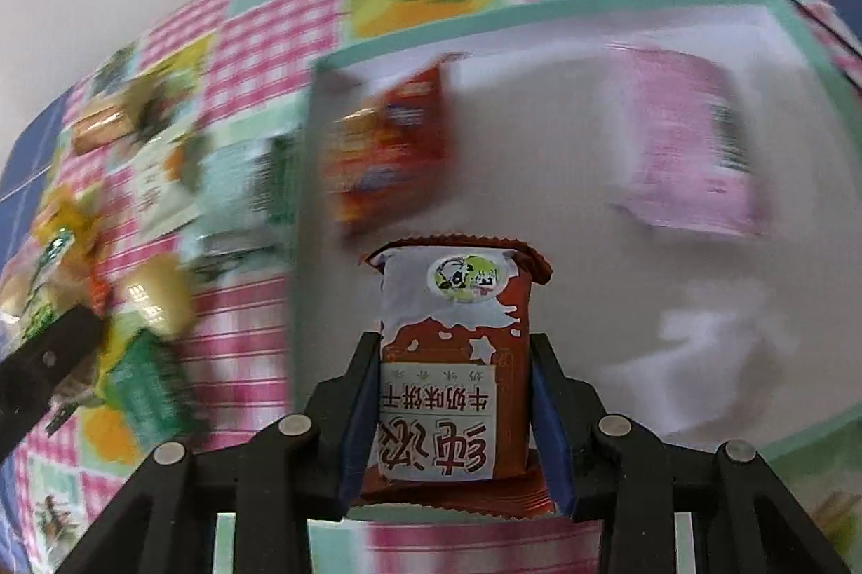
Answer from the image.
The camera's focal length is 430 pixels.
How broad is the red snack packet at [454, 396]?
approximately 37 millimetres
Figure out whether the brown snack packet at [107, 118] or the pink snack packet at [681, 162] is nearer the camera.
the pink snack packet
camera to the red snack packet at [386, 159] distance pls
approximately 159 millimetres
